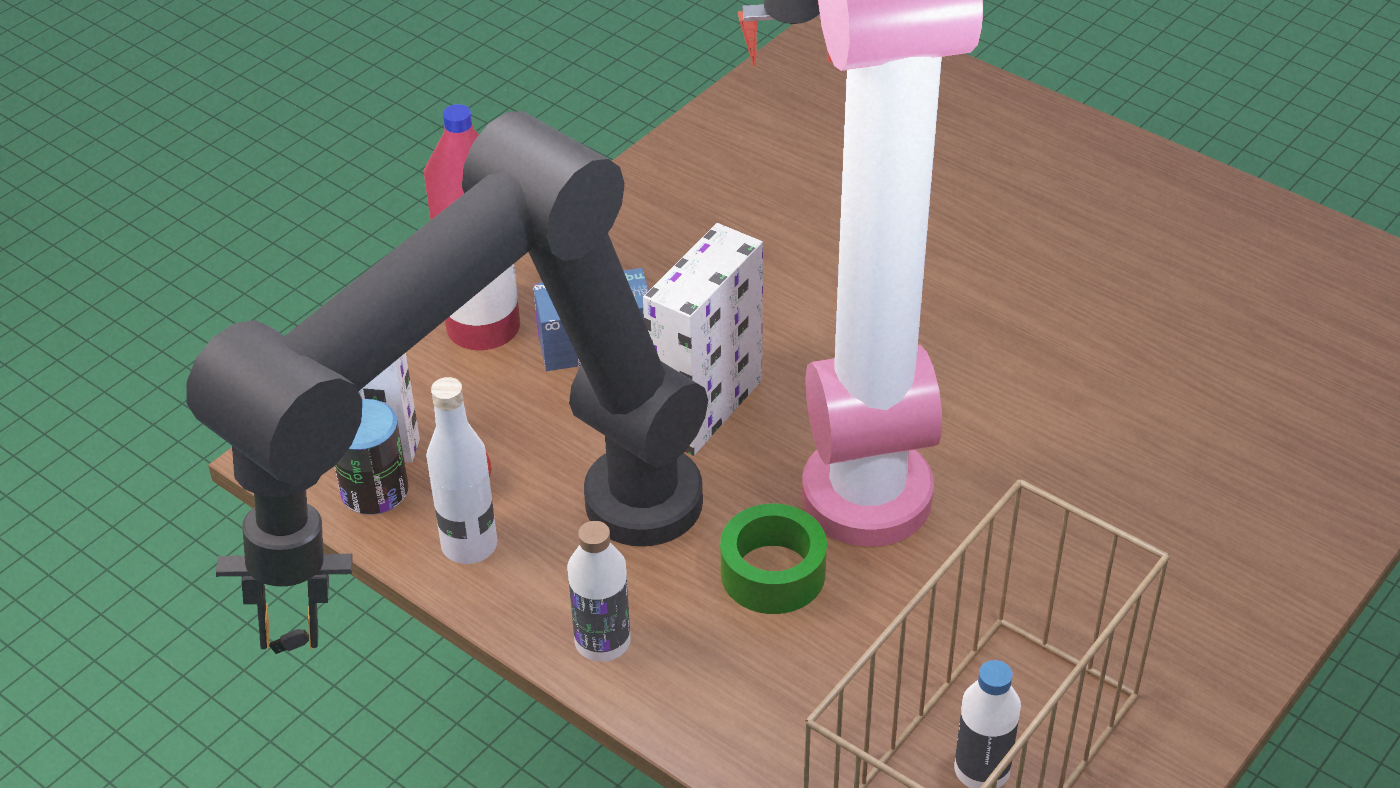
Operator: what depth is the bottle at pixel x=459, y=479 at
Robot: 203 centimeters.
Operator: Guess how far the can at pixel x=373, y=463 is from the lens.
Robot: 211 centimeters.
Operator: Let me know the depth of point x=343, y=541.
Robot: 214 centimeters.
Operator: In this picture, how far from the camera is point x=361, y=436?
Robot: 210 centimeters.
